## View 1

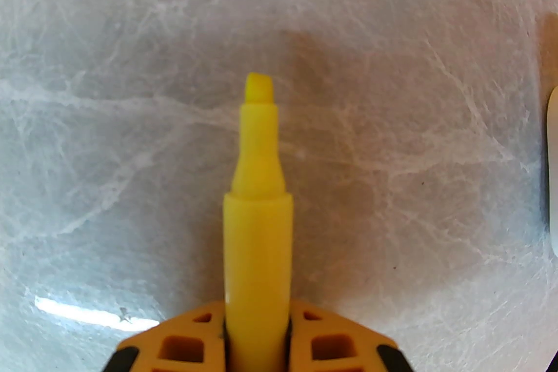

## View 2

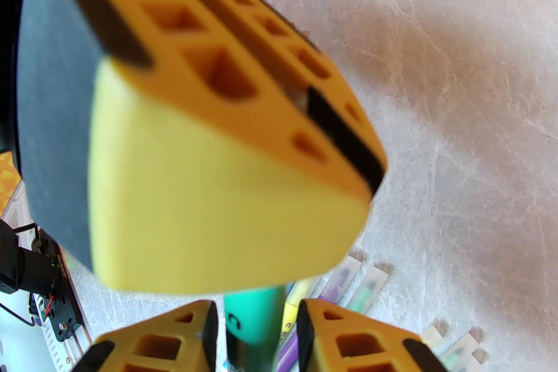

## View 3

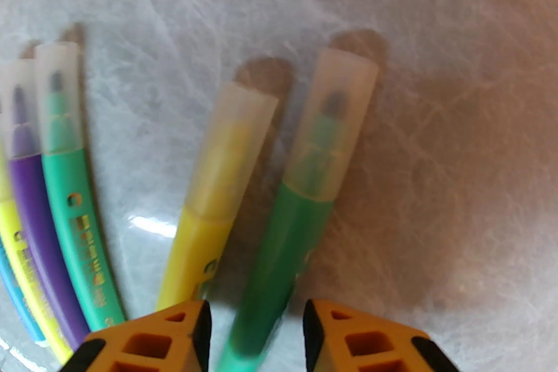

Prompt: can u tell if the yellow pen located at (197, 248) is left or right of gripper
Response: Left.

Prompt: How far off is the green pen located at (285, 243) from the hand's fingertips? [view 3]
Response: 0.025 meters.

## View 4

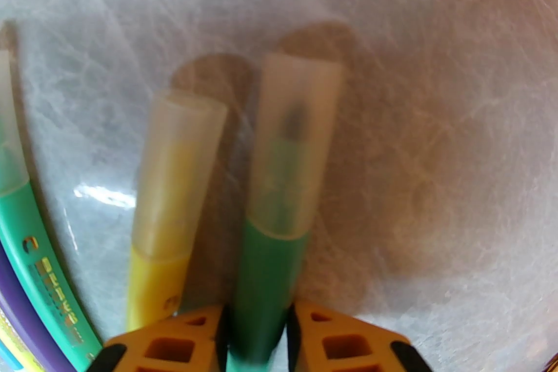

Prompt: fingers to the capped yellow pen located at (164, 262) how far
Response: 0.035 meters.

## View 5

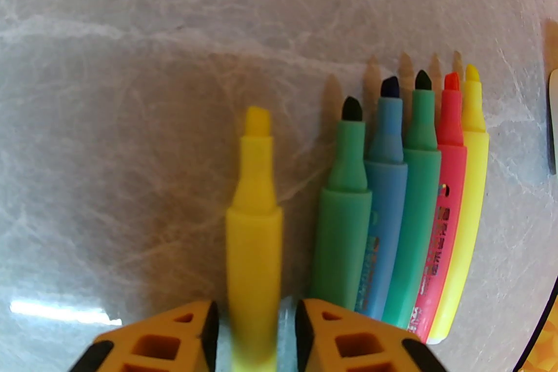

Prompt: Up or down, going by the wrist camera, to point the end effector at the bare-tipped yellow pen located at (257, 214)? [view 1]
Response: Up.

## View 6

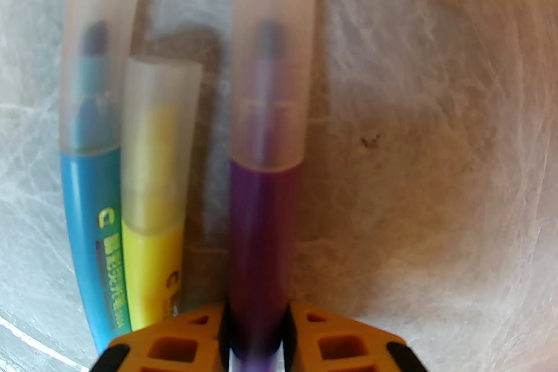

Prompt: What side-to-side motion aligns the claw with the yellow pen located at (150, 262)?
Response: Left by 0.025 meters.

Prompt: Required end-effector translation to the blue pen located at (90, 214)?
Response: Left by 0.038 meters, up by 0.039 meters, back by 0.006 meters.

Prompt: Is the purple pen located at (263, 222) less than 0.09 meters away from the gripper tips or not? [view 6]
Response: Yep.

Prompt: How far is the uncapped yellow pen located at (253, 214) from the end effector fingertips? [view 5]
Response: 0.033 meters.

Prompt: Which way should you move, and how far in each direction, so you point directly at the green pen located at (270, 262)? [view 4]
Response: Right by 0.003 meters, up by 0.025 meters.

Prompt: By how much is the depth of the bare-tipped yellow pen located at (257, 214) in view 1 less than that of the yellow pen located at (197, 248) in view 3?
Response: 0.021 meters.

